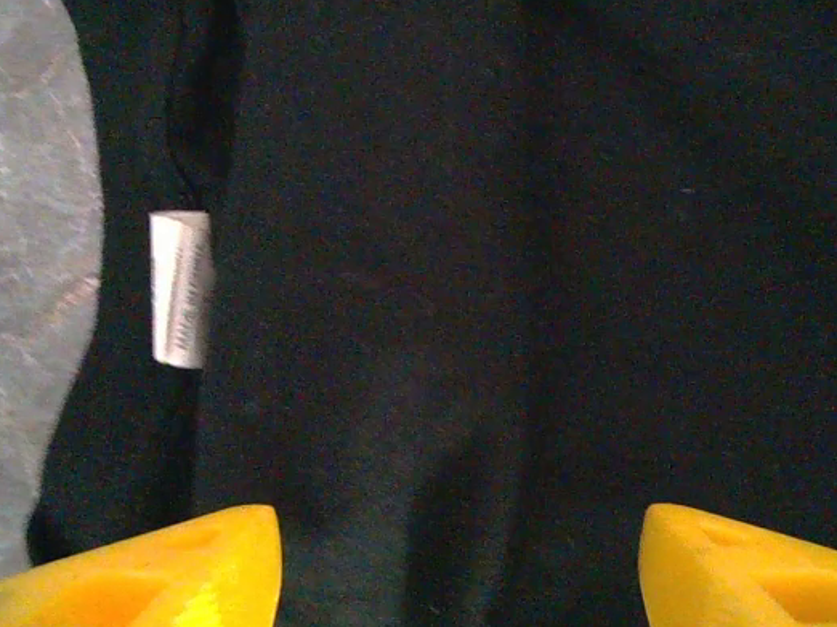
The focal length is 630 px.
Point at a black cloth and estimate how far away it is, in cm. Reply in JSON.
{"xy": [582, 206], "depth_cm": 13.4}
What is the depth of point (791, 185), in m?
0.13
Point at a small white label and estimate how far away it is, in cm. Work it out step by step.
Pixel: (180, 234)
Opposite edges: (181, 212), (181, 368)
Size in the image = 368 - 212 = 156 px
Actual size ≈ 3.3 cm
Depth = focal length · actual size / size in the image = 630 · 3.3 / 156 = 13.3 cm
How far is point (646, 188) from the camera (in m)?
0.13
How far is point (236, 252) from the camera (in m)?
0.12
